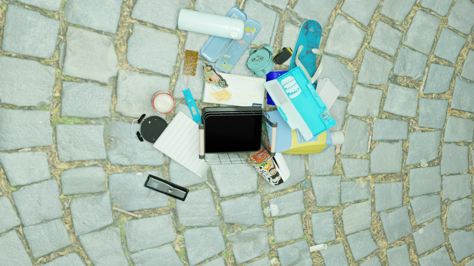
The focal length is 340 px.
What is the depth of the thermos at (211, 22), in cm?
108.1
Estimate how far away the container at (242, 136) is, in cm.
109.4
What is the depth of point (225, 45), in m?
1.116
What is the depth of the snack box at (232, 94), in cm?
115.3
